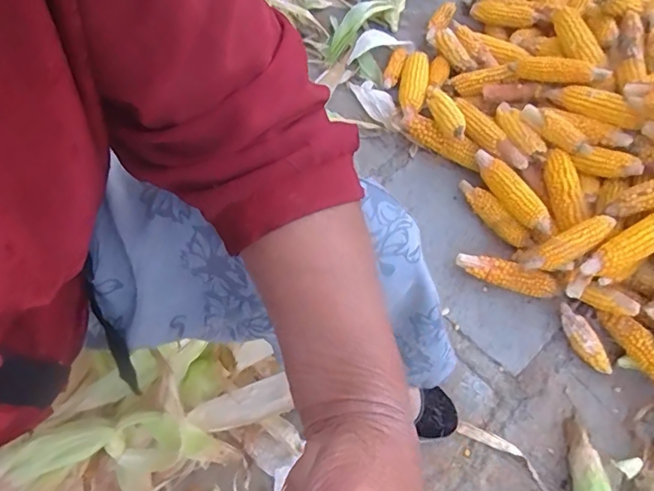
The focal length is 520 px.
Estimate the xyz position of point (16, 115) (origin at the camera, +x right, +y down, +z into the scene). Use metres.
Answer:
(-0.130, -0.054, 0.209)

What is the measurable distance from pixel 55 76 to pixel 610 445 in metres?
0.870

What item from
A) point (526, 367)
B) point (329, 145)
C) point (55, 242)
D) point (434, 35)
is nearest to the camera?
point (55, 242)

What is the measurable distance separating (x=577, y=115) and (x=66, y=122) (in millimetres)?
885

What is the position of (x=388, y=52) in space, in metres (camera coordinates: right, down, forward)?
(0.119, -0.381, 1.037)

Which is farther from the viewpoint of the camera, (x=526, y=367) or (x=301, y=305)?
(x=526, y=367)

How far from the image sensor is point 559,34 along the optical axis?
38.55 inches

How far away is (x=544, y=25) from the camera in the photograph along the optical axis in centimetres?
103.7

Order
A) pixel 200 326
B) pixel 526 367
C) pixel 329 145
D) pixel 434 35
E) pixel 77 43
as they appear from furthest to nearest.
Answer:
pixel 434 35, pixel 526 367, pixel 200 326, pixel 329 145, pixel 77 43

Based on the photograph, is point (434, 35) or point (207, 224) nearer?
point (207, 224)

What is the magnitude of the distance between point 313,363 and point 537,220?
69.4cm

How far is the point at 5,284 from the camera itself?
24.0 centimetres

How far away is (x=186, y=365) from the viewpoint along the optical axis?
2.074 feet

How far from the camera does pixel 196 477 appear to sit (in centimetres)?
67.1

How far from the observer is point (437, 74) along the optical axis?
3.374 feet

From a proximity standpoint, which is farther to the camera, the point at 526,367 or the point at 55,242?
the point at 526,367

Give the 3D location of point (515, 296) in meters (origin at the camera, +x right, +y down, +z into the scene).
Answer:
(0.303, 0.083, 0.863)

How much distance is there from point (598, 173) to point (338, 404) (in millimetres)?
804

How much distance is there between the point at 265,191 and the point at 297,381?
0.341ft

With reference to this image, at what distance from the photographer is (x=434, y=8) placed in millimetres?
1120

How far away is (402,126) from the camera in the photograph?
969 millimetres

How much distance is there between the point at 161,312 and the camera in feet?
1.391

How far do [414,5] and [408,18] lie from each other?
0.161 ft
